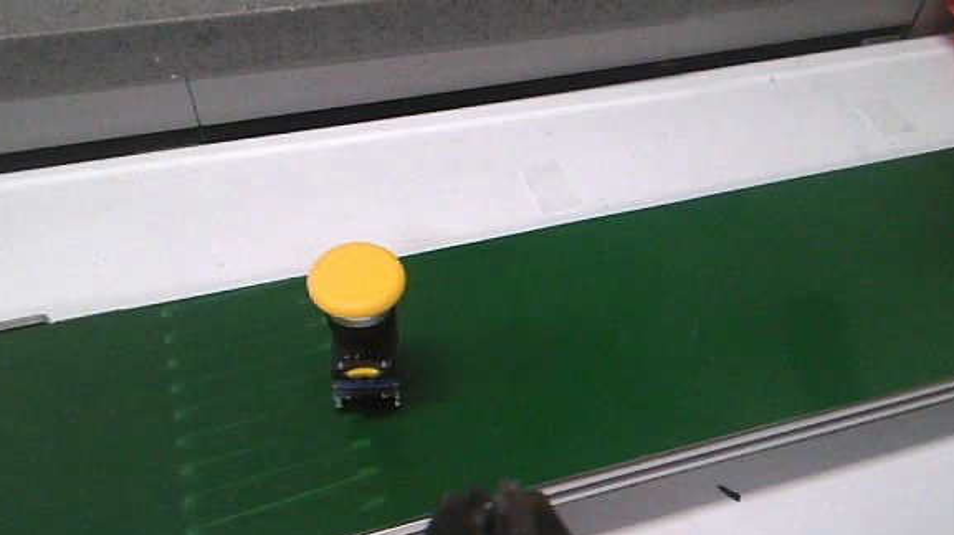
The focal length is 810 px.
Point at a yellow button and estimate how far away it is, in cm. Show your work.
Location: (354, 281)
Edge pixels: (308, 279), (405, 279)
Apparent span = 405 - 308 = 97 px
Actual span ≈ 3.7 cm
Depth = focal length · actual span / apparent span = 810 · 3.7 / 97 = 30.9 cm
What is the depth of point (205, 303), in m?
0.40
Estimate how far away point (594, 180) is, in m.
0.57
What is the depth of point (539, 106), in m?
0.62
